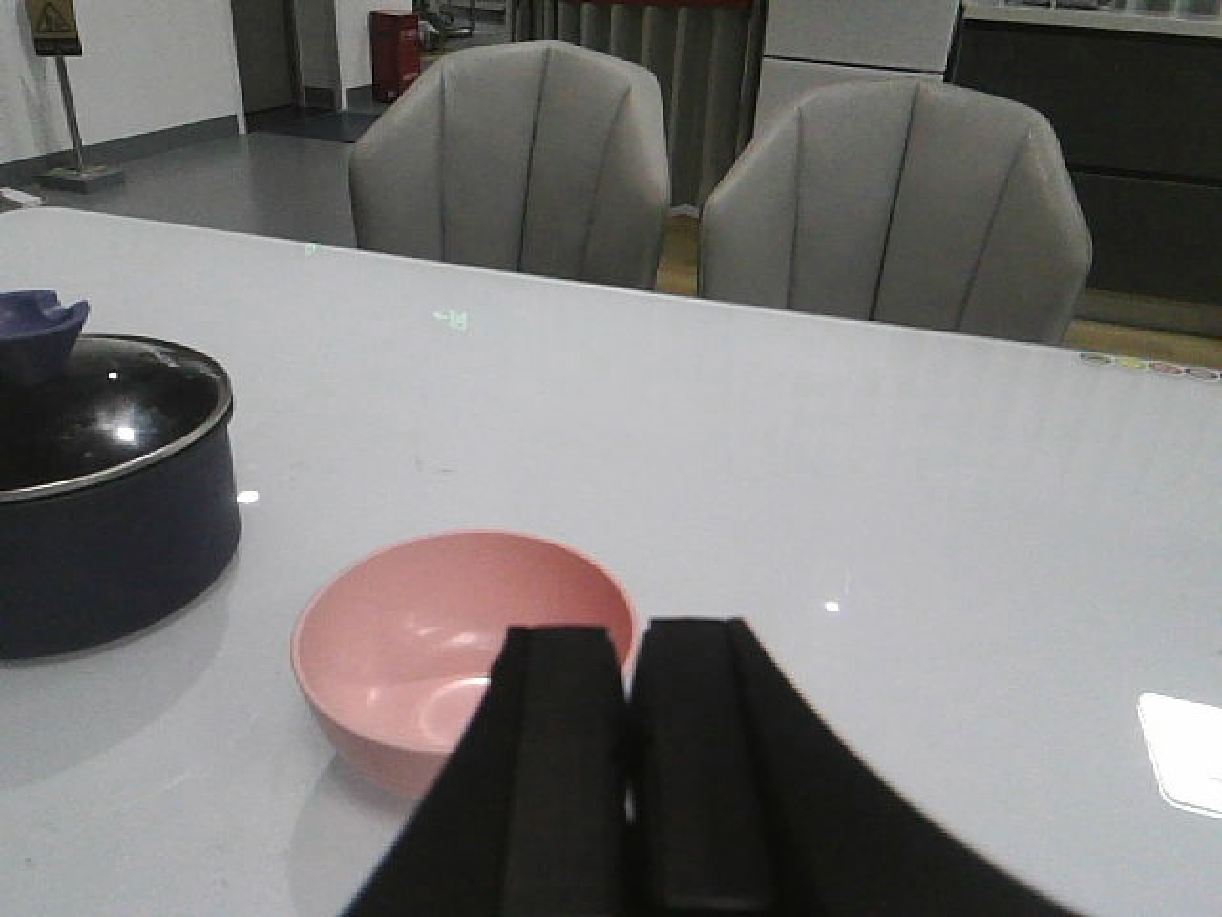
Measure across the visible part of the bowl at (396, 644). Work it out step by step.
Physical size ~ 13.4 cm
Edge pixels: (318, 721), (589, 558)
Size in the image = sqrt((589 - 318)**2 + (721 - 558)**2) = 316 px
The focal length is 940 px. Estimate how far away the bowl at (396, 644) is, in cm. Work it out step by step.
Depth = focal length * physical size / size in the image = 940 * 13.4 / 316 = 39.9 cm
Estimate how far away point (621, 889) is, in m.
0.075
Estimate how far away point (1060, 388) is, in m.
0.762
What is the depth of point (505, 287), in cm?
91.6
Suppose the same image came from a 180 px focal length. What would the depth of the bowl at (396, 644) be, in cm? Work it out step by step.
Depth = focal length * physical size / size in the image = 180 * 13.4 / 316 = 7.6 cm
